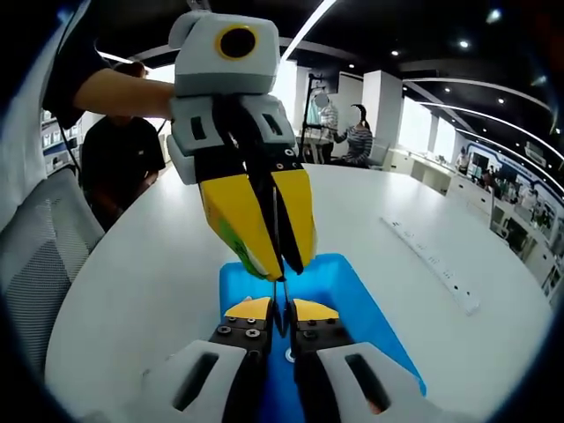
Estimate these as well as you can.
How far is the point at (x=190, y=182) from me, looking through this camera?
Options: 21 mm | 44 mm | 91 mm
91 mm
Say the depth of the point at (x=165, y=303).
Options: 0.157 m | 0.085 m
0.157 m
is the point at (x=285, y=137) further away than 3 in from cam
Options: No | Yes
Yes
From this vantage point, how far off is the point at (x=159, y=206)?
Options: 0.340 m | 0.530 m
0.340 m
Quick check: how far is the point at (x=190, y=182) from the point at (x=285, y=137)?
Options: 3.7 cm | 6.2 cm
6.2 cm
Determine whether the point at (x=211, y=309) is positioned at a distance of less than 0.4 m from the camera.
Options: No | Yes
Yes
